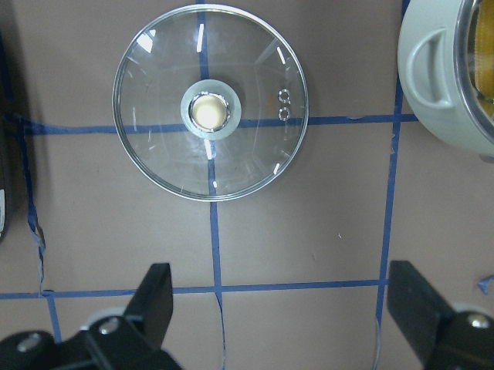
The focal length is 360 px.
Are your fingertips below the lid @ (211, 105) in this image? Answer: yes
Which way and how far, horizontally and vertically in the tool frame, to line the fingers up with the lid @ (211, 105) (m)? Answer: left by 0.060 m, then up by 0.073 m
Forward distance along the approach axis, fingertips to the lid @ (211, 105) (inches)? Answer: roughly 9.3 in
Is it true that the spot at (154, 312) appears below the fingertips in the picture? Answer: yes
